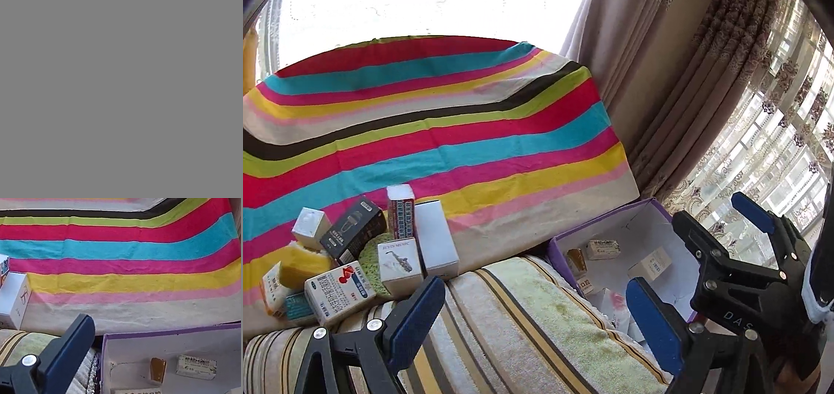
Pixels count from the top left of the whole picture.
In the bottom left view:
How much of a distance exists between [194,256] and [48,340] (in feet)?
1.14

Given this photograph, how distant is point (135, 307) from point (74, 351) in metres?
0.26

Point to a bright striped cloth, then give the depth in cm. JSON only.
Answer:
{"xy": [79, 248], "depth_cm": 44.2}

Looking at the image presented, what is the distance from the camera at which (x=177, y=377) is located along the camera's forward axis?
367 mm

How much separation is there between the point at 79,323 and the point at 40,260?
339 mm

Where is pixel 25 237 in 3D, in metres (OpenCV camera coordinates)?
(-0.232, -0.122, 0.455)

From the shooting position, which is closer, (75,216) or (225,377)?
(225,377)

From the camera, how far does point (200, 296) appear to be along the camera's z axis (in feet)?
1.22

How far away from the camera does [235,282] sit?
0.38 meters

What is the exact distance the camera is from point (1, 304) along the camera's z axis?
278 mm

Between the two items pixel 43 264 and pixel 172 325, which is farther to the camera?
pixel 43 264

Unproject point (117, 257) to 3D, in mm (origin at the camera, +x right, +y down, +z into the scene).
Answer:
(-7, -78, 431)

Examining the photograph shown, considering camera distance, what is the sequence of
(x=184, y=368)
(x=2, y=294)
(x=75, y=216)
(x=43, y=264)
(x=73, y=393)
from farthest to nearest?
(x=75, y=216)
(x=43, y=264)
(x=184, y=368)
(x=2, y=294)
(x=73, y=393)

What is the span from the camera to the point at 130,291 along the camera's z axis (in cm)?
37.3

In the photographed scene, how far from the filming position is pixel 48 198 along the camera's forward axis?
1.963 ft

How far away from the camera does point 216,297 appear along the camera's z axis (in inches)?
14.59

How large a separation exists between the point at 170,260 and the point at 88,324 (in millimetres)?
356

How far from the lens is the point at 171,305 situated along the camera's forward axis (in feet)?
1.17
